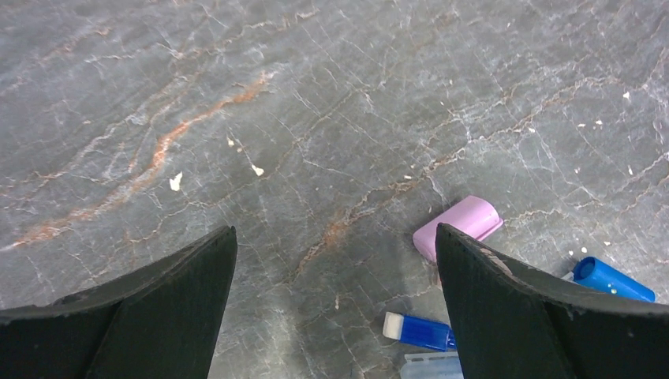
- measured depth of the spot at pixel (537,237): 185 mm
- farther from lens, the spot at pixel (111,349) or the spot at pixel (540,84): The spot at pixel (540,84)
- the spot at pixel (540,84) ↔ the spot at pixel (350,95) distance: 116 mm
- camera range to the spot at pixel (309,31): 217 mm
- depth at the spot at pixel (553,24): 216 mm
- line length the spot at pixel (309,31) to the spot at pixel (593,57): 178 mm
